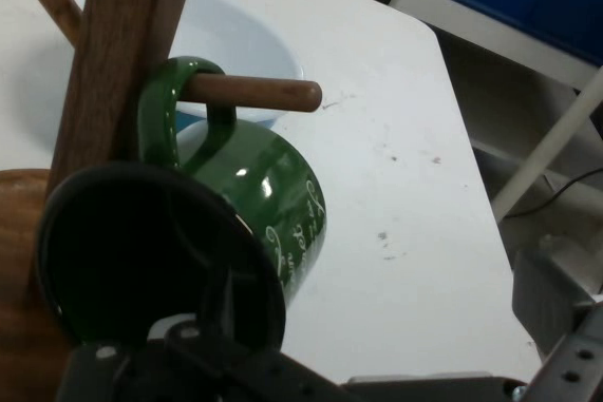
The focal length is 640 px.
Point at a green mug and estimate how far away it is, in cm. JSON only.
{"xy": [247, 164], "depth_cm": 22.2}
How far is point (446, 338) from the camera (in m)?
0.395
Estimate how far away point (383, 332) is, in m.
0.377
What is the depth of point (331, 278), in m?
0.392
